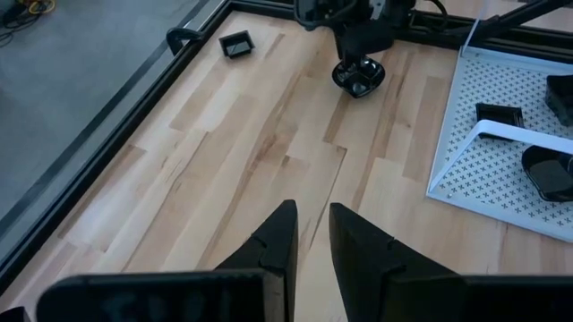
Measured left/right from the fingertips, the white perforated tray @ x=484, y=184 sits two hundred sixty-three millimetres right.
